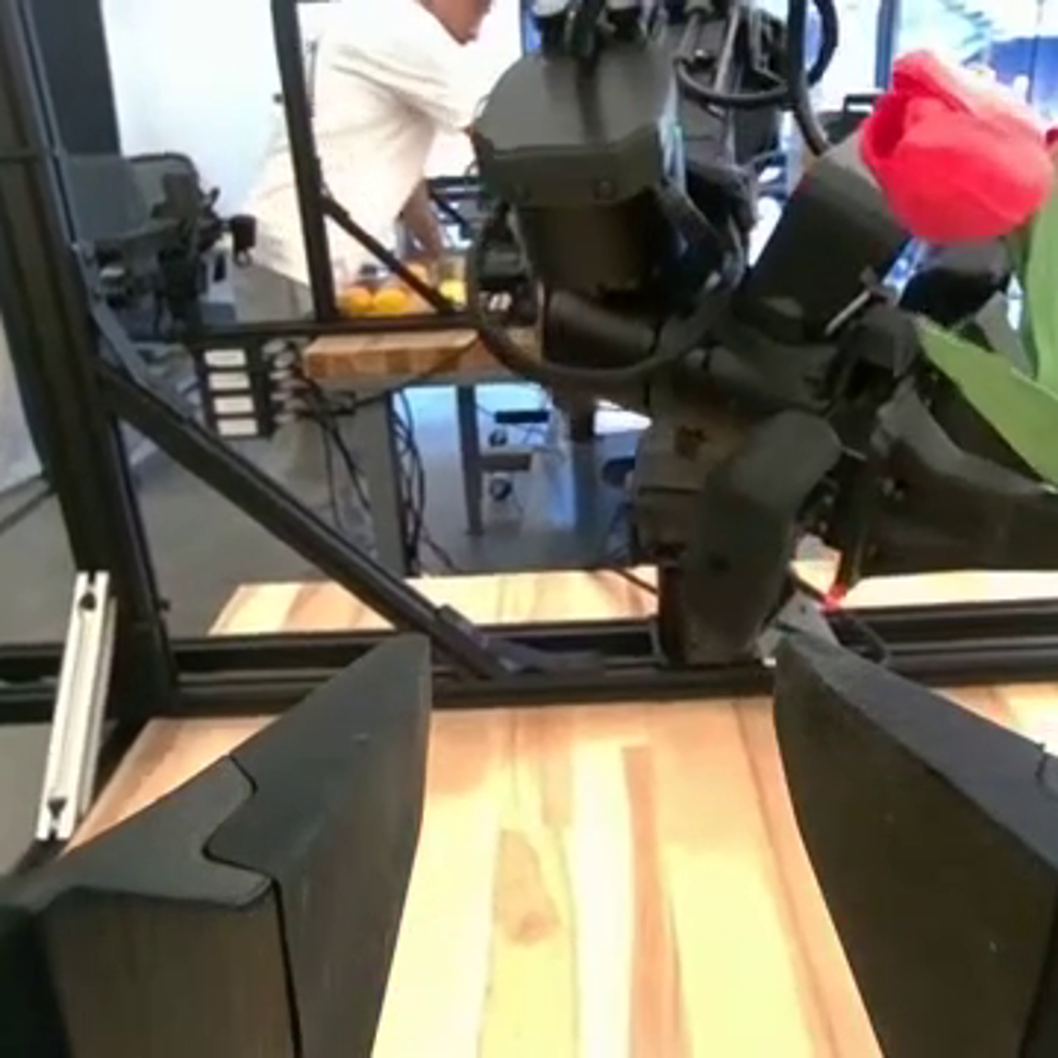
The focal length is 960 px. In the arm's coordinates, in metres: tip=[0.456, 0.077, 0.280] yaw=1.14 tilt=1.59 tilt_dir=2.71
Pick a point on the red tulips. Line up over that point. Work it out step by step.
Red tulips: at (959, 148)
Where the gripper would land: below the image
Error right in the image ≈ 0.104 m
Error up in the image ≈ 0.172 m
Image right, in the arm's axes = (cos(yaw), sin(yaw)) = (cos(1.14), sin(1.14)) = (0.418, 0.909)
Image up, in the arm's axes = (-sin(yaw), cos(yaw)) = (-0.909, 0.418)
Move = error right * image right + error up * image up = 0.104 * (0.418, 0.909) + 0.172 * (-0.909, 0.418) = (-0.113, 0.166) m
Target = tip + move = (0.456, 0.077) + (-0.113, 0.166) = (0.343, 0.243) m
Length of the move = sqrt((-0.113)^2 + 0.166^2) = 0.201 m
Lined up already (within 0.02 m)? 0.201 >= 0.02, so no
